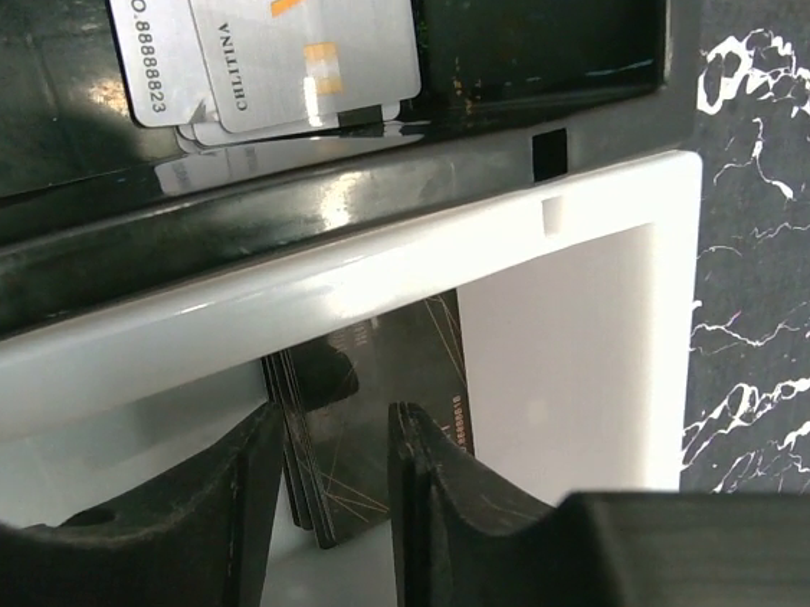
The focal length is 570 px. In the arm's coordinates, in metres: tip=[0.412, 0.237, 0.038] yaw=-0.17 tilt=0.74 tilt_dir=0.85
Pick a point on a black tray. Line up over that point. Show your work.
Black tray: at (49, 169)
Going straight down, the gripper lands at: (315, 395)
Gap right in the picture ≈ -0.060 m
Gap up in the picture ≈ 0.060 m
Picture right, in the arm's axes = (cos(yaw), sin(yaw)) = (cos(-0.17), sin(-0.17)) = (0.986, -0.169)
Picture up, in the arm's axes = (-sin(yaw), cos(yaw)) = (0.169, 0.986)
Move = gap right × picture right + gap up × picture up = -0.060 × (0.986, -0.169) + 0.060 × (0.169, 0.986) = (-0.049, 0.069) m
New position = tip + move = (0.412, 0.237) + (-0.049, 0.069) = (0.363, 0.306) m
Length of the move = √((-0.049)² + 0.069²) = 0.085 m
Already lined up (within 0.02 m)? 0.085 ≥ 0.02, so no
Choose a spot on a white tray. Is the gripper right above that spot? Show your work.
White tray: at (594, 356)
Going straight down, the gripper lands at: (315, 395)
Gap right in the picture ≈ 0.042 m
Gap up in the picture ≈ 0.021 m
Picture right, in the arm's axes = (cos(yaw), sin(yaw)) = (cos(-0.17), sin(-0.17)) = (0.986, -0.169)
Picture up, in the arm's axes = (-sin(yaw), cos(yaw)) = (0.169, 0.986)
Move = gap right × picture right + gap up × picture up = 0.042 × (0.986, -0.169) + 0.021 × (0.169, 0.986) = (0.045, 0.014) m
New position = tip + move = (0.412, 0.237) + (0.045, 0.014) = (0.457, 0.251) m
Length of the move = √(0.045² + 0.014²) = 0.047 m
Lined up (within 0.02 m)? 0.047 ≥ 0.02, so no
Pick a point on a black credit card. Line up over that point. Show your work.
Black credit card: at (407, 384)
Going straight down, the gripper lands at: (315, 395)
Gap right in the picture ≈ 0.029 m
Gap up in the picture ≈ 0.000 m
Picture right, in the arm's axes = (cos(yaw), sin(yaw)) = (cos(-0.17), sin(-0.17)) = (0.986, -0.169)
Picture up, in the arm's axes = (-sin(yaw), cos(yaw)) = (0.169, 0.986)
Move = gap right × picture right + gap up × picture up = 0.029 × (0.986, -0.169) + 0.000 × (0.169, 0.986) = (0.029, -0.005) m
New position = tip + move = (0.412, 0.237) + (0.029, -0.005) = (0.441, 0.232) m
Length of the move = √(0.029² + (-0.005)²) = 0.029 m
Already lined up (within 0.02 m)? 0.029 ≥ 0.02, so no
